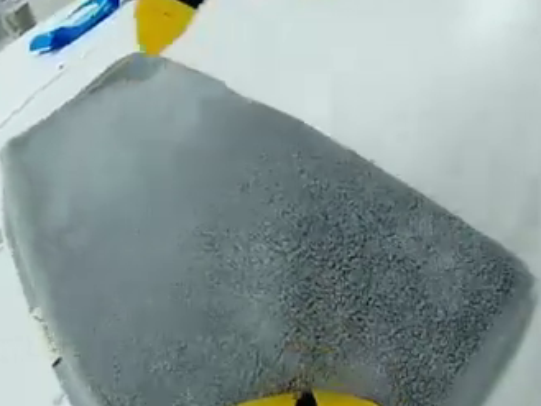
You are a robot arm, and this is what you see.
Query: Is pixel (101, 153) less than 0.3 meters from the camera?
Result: yes
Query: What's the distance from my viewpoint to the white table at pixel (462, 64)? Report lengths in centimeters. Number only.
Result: 25.3
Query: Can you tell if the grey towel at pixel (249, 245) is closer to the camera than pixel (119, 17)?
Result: yes
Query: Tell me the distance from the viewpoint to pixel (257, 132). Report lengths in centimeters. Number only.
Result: 22.2
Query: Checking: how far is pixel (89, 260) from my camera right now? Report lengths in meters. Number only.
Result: 0.180
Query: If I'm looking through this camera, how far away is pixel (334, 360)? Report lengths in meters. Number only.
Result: 0.127
